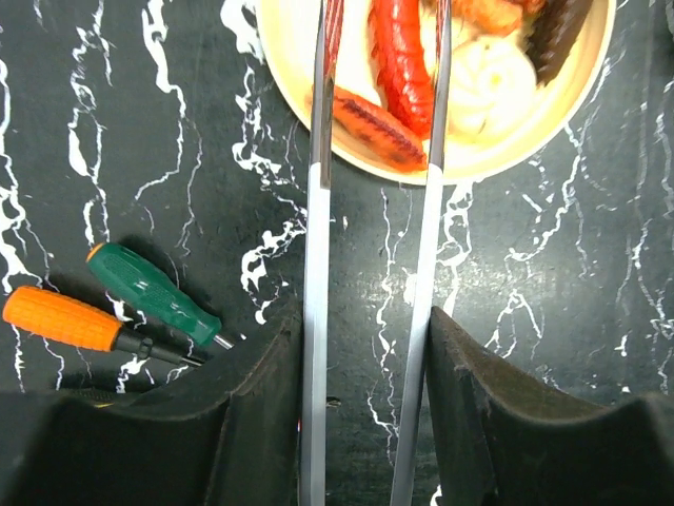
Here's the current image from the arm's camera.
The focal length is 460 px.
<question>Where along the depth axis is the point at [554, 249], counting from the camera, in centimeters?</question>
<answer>29.8cm</answer>
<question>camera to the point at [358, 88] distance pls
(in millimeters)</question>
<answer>271mm</answer>
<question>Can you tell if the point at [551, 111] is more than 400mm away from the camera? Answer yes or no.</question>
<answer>no</answer>
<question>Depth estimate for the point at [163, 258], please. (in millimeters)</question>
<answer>301mm</answer>
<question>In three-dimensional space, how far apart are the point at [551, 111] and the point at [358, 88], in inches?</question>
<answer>4.6in</answer>
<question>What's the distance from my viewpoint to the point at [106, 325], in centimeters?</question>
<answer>29.2cm</answer>
